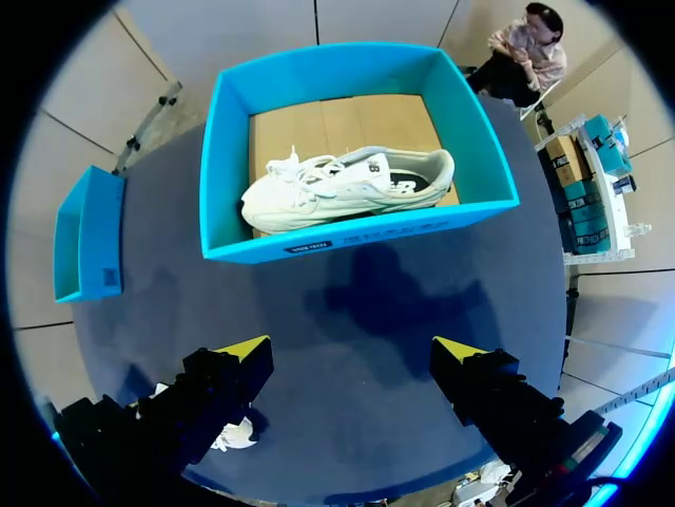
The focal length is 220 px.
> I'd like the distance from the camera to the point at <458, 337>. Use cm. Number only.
34.0
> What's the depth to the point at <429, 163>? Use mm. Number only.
259
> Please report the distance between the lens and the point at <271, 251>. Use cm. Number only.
24.7
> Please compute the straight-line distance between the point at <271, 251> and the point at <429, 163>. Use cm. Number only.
22.8
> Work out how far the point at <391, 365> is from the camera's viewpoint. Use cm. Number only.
33.2
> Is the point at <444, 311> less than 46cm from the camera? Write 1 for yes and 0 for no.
1
